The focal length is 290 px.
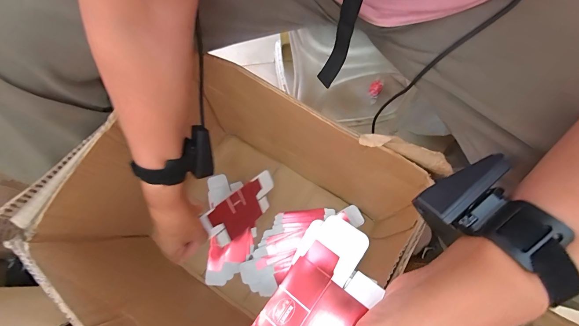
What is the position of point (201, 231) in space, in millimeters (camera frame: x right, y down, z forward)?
(-135, 106, 450)

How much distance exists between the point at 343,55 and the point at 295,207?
14.48 inches

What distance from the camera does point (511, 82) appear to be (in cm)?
29.9

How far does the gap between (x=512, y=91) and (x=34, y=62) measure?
1.609ft

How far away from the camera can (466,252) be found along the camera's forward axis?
0.203m

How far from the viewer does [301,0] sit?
378mm

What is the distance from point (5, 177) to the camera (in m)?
0.562

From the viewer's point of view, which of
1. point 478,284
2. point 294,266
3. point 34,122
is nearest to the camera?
point 478,284

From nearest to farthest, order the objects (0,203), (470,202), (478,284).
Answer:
(478,284) < (470,202) < (0,203)

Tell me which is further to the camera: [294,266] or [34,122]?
[34,122]

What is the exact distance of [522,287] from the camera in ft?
0.571

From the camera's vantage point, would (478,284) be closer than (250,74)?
Yes

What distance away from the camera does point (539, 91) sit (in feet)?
0.908

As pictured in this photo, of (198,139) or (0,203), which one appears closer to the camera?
(198,139)

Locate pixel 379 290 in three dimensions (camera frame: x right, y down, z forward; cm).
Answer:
(7.6, 10.7, 24.6)

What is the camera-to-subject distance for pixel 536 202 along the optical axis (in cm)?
19.9

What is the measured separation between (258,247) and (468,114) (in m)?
0.456

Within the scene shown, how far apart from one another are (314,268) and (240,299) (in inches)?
15.80

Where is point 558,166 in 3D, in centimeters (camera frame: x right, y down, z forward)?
(18.7, 0.3, 20.4)

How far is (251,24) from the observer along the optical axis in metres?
0.383

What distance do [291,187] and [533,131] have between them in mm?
461

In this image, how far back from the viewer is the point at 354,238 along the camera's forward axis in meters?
0.261

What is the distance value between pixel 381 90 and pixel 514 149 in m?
0.468
